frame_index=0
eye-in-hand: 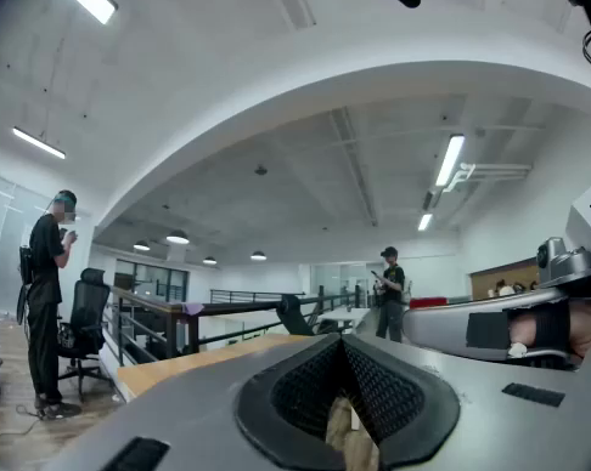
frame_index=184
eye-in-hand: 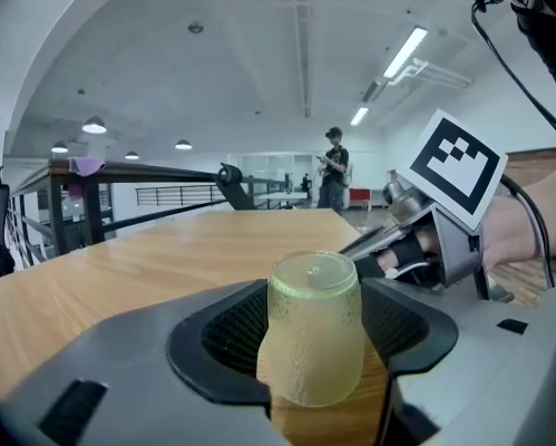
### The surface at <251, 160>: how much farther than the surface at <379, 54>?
Approx. 387 centimeters

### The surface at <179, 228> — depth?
Approx. 65 centimeters

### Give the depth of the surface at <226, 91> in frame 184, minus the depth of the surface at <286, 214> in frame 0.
-184 centimeters

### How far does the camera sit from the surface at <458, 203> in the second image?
Approx. 7 centimeters

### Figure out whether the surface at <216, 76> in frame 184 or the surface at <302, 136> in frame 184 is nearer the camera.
The surface at <216, 76> in frame 184

